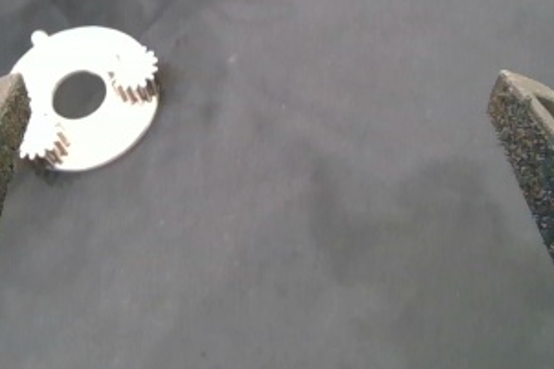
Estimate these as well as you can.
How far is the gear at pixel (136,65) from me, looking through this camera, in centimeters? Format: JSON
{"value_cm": 49.4}
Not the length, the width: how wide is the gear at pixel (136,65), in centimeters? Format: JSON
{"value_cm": 3.9}
